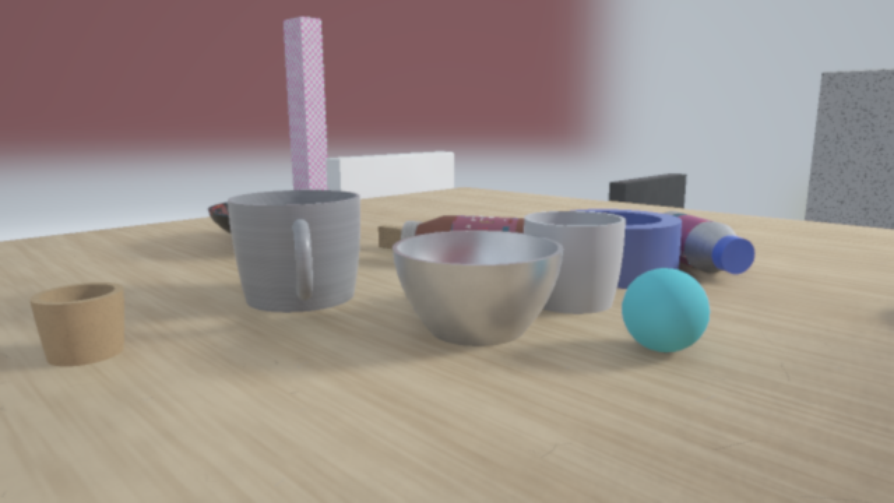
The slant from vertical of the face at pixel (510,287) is 13 deg.
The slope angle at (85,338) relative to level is 84 deg.
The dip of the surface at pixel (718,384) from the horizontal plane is 0 deg.
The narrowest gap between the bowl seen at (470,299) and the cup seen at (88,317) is 16cm.
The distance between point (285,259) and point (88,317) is 12cm.
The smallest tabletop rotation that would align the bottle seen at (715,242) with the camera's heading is 10 deg.
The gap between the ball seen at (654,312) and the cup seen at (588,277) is 4cm.
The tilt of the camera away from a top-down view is 78 deg.
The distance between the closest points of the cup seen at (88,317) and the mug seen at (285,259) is 8cm.
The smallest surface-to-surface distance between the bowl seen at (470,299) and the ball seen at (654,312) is 4cm.
